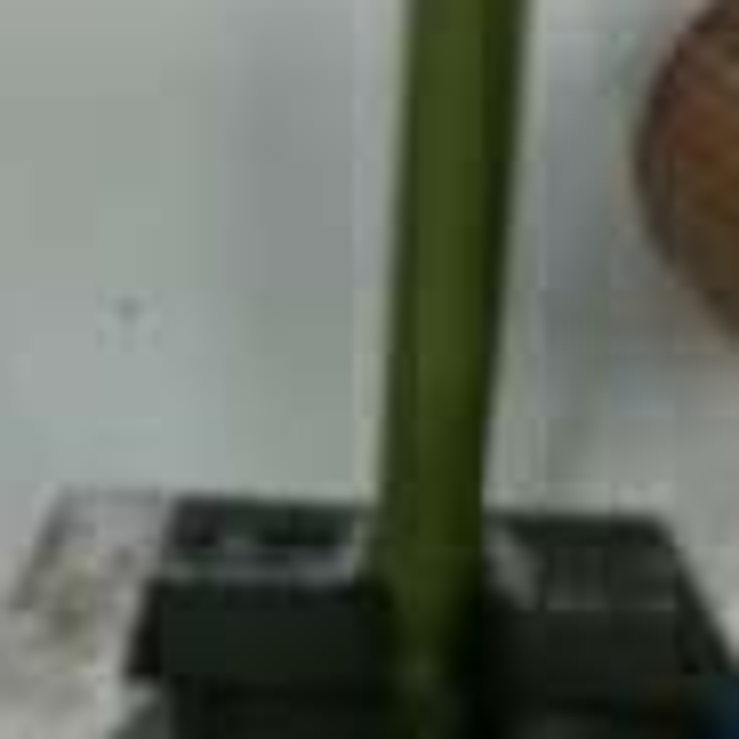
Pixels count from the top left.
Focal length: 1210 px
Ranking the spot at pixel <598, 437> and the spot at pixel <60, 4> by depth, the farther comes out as the spot at pixel <598, 437>.
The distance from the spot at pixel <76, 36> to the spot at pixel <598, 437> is 0.165 metres.
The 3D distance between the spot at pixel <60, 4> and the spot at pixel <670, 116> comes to 0.138 metres.
